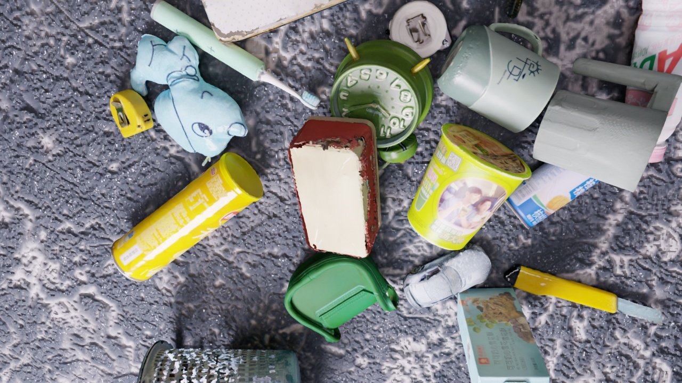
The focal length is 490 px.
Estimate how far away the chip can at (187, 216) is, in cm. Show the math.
Edge pixels: (116, 265), (253, 168)
Real size parallel to the image plane ≈ 22.0 cm
Apparent size = √((253 - 116)² + (265 - 168)²) = 168 px
Depth = focal length · real size / apparent size = 490 · 22.0 / 168 = 64.2 cm
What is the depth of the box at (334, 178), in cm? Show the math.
Edge pixels: (330, 117), (338, 254)
Real size parallel to the image plane ≈ 16.1 cm
Apparent size = √((338 - 330)² + (254 - 117)²) = 137 px
Depth = focal length · real size / apparent size = 490 · 16.1 / 137 = 57.6 cm
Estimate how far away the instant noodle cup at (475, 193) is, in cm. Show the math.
Edge pixels: (488, 135), (442, 248)
Real size parallel to the image plane ≈ 14.4 cm
Apparent size = √((488 - 442)² + (248 - 135)²) = 122 px
Depth = focal length · real size / apparent size = 490 · 14.4 / 122 = 57.8 cm
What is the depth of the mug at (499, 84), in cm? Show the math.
Edge pixels: (453, 44), (550, 98)
Real size parallel to the image plane ≈ 12.3 cm
Apparent size = √((550 - 453)² + (98 - 44)²) = 111 px
Depth = focal length · real size / apparent size = 490 · 12.3 / 111 = 54.3 cm
